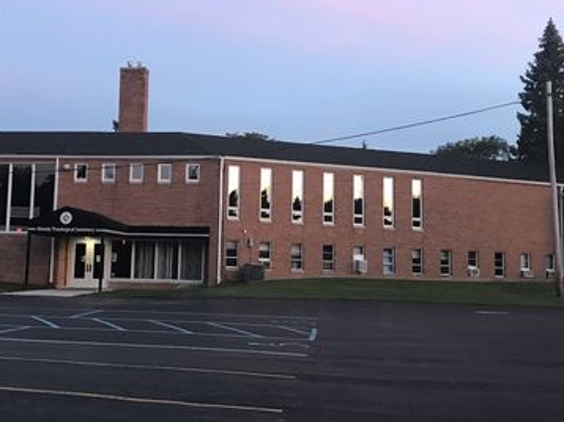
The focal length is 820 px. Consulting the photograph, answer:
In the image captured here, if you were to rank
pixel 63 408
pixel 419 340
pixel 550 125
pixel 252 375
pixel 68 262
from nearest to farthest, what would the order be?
pixel 63 408
pixel 252 375
pixel 419 340
pixel 550 125
pixel 68 262

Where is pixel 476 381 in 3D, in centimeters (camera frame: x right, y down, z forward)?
(270, 239, 1187)

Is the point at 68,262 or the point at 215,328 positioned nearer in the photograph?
the point at 215,328

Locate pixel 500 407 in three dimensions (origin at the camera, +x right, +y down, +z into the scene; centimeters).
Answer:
(252, 228, 991)

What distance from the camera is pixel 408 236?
44.5 metres

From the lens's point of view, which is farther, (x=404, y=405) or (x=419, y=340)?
(x=419, y=340)

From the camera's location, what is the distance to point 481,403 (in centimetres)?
1008

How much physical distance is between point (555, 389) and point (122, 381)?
18.9 ft

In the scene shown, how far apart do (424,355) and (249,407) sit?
626 cm

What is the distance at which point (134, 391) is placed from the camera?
398 inches

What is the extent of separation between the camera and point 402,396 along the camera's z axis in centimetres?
1046

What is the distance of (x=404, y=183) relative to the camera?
44827mm

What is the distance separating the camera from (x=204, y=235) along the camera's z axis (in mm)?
39124

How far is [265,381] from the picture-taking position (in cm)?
1124

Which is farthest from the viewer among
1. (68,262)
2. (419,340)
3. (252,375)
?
(68,262)

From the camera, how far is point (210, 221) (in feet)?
129

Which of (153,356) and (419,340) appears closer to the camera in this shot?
(153,356)

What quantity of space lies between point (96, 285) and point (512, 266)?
23127 millimetres

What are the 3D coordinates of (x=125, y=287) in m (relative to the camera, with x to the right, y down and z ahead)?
(-7.69, 3.76, 39.71)

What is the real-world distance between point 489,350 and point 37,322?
10521 millimetres

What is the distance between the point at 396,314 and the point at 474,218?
22960 mm

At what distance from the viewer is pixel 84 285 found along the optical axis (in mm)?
39730

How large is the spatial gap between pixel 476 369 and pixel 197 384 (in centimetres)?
482
